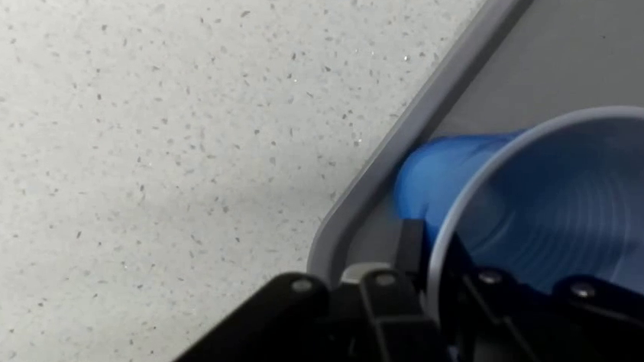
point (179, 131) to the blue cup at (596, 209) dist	7.2 inches.
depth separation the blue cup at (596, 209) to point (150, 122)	2.7 inches.
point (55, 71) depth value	10.3 inches.
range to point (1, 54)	10.2 inches.
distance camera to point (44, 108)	10.4 inches.
